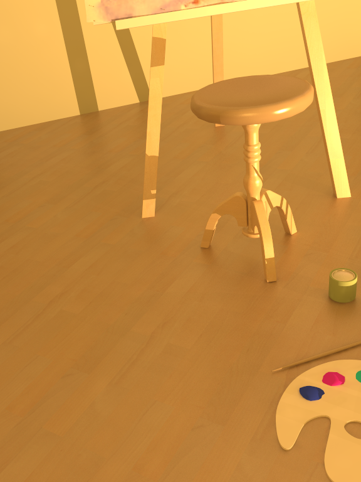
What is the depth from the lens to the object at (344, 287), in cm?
158.8
